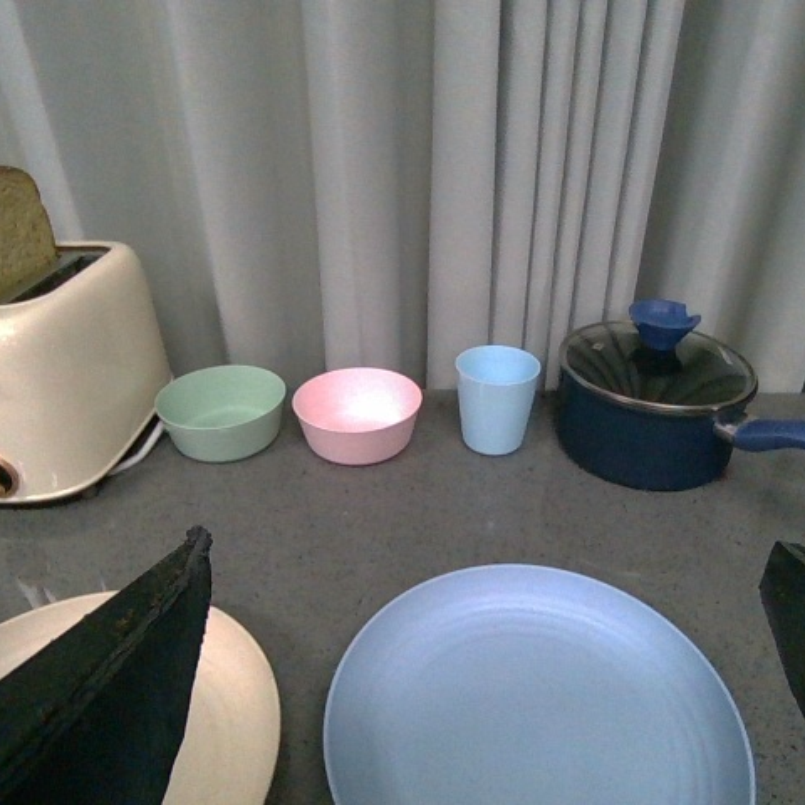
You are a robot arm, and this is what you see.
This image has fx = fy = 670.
Before approaching the cream-beige plate at pixel (227, 758), how far must I move horizontally and vertically to be lined up (centimeters)? -> left: 11.3 cm, then down: 26.2 cm
How far is the light blue plate at pixel (502, 683) laterally from where the fingertips are (centimeters)? -> right: 3.7 cm
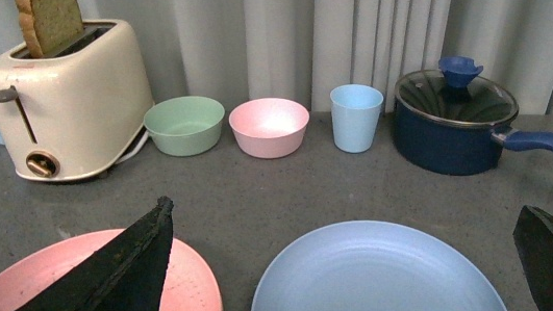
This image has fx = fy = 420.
Before approaching the light blue plate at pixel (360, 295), how far must I move horizontally and vertically to be lined up (centimeters)? -> right: 4.4 cm, then down: 27.2 cm
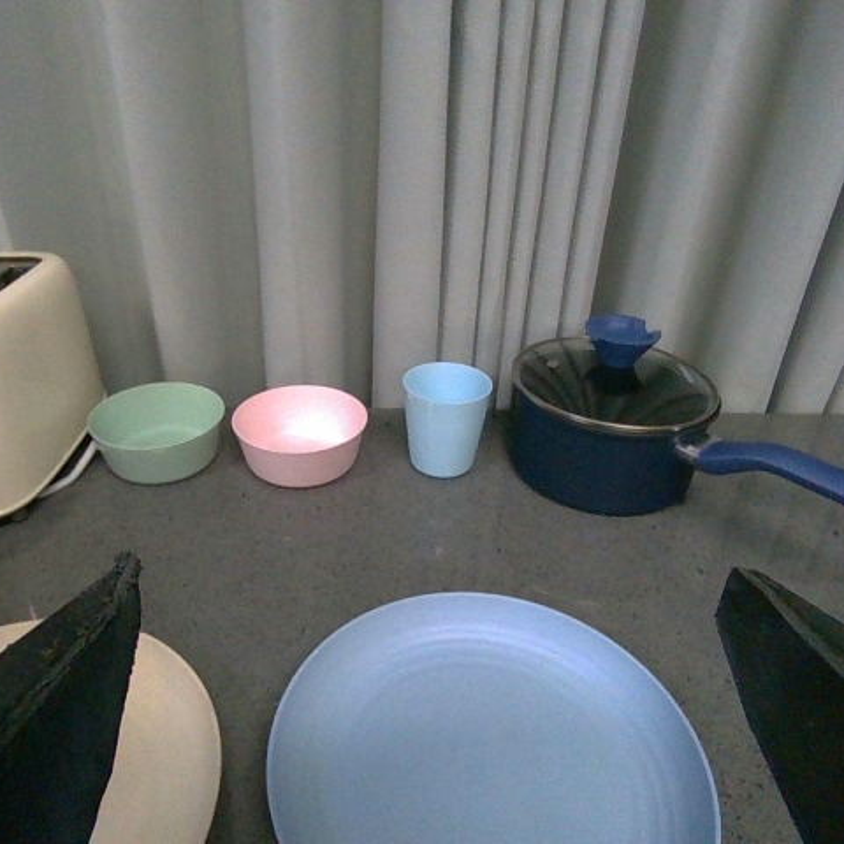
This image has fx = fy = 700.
Before approaching the light blue plate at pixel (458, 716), how far must I move horizontally and vertically to be lined up (centimeters)? -> right: 4.4 cm, then down: 27.2 cm
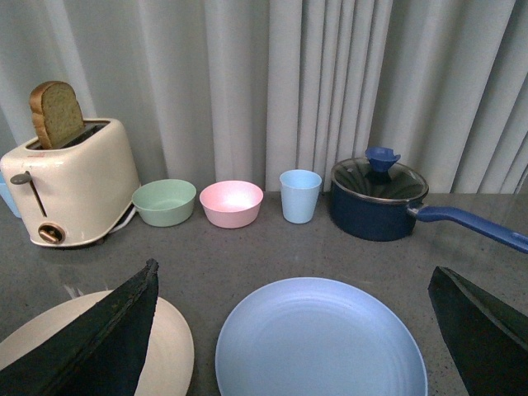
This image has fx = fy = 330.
Before approaching the light blue plate at pixel (303, 336), how far must I move horizontally and vertically to be lined up (centimeters)? -> right: 3.9 cm, then down: 27.2 cm
